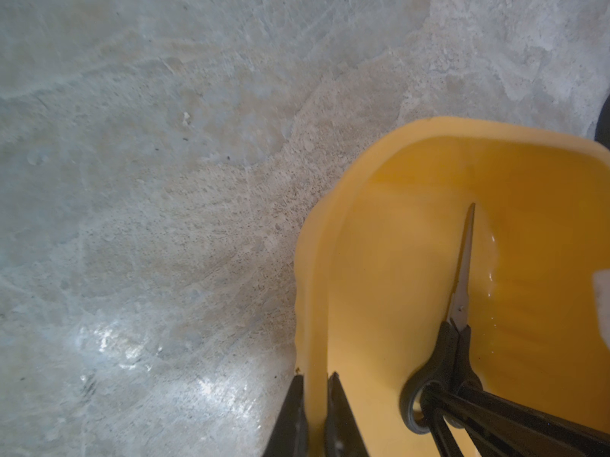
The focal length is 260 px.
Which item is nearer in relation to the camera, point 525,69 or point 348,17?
point 348,17

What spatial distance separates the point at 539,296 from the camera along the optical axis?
0.478 feet

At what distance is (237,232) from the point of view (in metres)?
0.123

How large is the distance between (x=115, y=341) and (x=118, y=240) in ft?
0.129

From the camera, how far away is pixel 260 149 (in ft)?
0.409

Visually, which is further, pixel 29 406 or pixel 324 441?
pixel 29 406

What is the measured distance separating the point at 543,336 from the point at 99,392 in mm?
231

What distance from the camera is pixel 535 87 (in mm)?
174

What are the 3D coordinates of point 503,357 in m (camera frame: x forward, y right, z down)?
(0.157, 0.130, 0.079)

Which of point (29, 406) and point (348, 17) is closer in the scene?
point (29, 406)

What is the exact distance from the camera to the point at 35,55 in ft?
0.336

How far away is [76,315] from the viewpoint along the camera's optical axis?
10.7 cm

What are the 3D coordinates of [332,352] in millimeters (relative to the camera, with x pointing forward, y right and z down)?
(131, 15, 61)

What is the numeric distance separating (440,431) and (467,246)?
104 mm

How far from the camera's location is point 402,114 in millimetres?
145

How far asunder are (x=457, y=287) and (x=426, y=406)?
2.76 inches

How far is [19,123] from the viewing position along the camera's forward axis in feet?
0.333

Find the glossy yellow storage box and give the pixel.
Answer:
(517,129)
